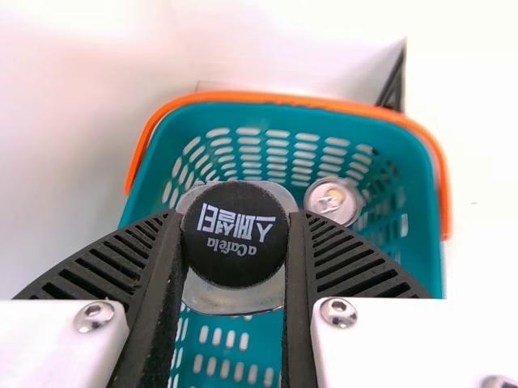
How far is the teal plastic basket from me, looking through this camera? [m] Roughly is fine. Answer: 0.38 metres
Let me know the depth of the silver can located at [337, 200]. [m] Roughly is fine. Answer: 0.31 metres
